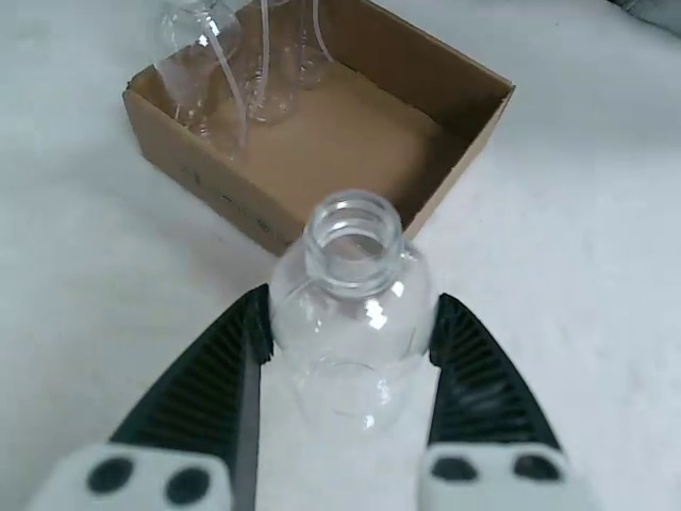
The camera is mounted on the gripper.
depth from camera for pixel (x=79, y=148)
Options: 29.0 centimeters | 62.6 centimeters | 42.6 centimeters
29.0 centimeters
depth from camera for pixel (x=200, y=386)
Options: 9.6 centimeters | 6.8 centimeters
9.6 centimeters
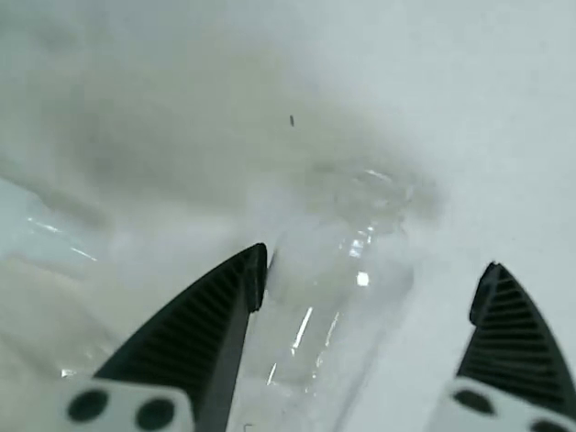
depth from camera for pixel (x=153, y=51)
Options: 6.4 centimeters | 43.4 centimeters | 12.1 centimeters | 22.9 centimeters
12.1 centimeters
depth from camera for pixel (x=521, y=256)
Options: 14.2 centimeters | 23.5 centimeters | 39.0 centimeters | 8.6 centimeters
14.2 centimeters
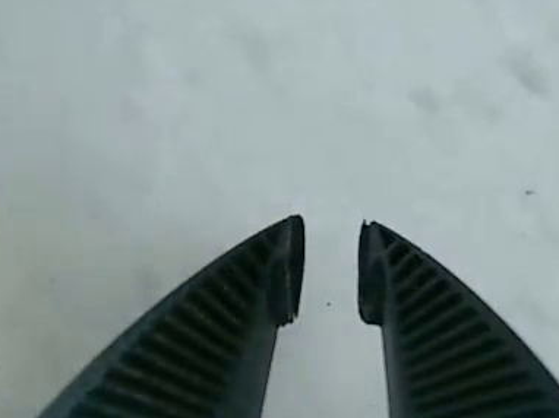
depth from camera for pixel (x=340, y=81)
Options: 19.5 centimeters | 78.9 centimeters | 31.1 centimeters | 49.5 centimeters
19.5 centimeters
depth from camera for pixel (x=167, y=2)
Options: 30.7 centimeters | 63.1 centimeters | 44.0 centimeters | 21.5 centimeters
21.5 centimeters
